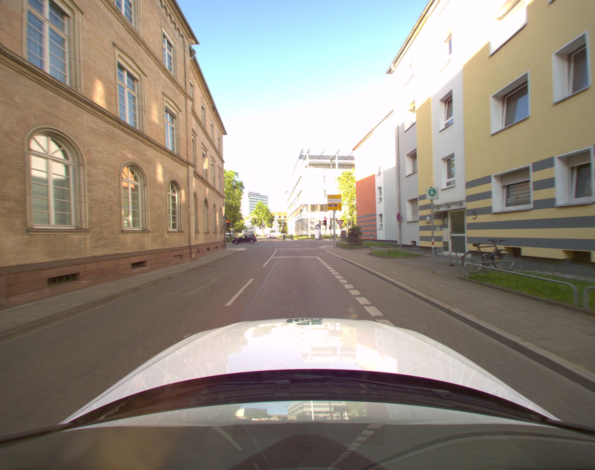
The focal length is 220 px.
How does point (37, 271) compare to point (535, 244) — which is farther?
point (535, 244)

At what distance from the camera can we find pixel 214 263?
45.3ft

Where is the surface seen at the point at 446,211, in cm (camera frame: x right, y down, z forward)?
(727, -108, 1119)

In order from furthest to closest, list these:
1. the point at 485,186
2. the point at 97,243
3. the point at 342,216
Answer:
the point at 342,216, the point at 485,186, the point at 97,243

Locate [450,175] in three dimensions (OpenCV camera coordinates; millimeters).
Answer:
(7161, -2766, 10700)

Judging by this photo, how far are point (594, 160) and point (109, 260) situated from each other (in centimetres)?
1424

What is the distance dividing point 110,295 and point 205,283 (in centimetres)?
241

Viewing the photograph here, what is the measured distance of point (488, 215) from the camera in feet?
26.8

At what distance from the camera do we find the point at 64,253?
6478 millimetres

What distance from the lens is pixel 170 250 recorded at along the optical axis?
11572mm

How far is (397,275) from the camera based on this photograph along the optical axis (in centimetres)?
738

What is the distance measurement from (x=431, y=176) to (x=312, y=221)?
158 ft

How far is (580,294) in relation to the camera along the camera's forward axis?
13.4 feet

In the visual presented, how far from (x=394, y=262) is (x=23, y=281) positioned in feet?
39.4

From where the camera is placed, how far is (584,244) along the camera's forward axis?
18.1 feet

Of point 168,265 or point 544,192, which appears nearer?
point 544,192

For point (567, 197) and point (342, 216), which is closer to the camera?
point (567, 197)

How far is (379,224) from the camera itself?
23.5 meters

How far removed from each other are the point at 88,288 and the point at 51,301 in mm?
1388

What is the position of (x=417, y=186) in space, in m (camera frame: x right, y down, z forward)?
(6.57, -2.64, 12.63)

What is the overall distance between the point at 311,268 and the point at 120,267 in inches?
289

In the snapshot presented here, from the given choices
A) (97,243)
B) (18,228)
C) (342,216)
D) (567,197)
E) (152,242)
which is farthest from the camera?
(342,216)

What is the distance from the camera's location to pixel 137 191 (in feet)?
32.5
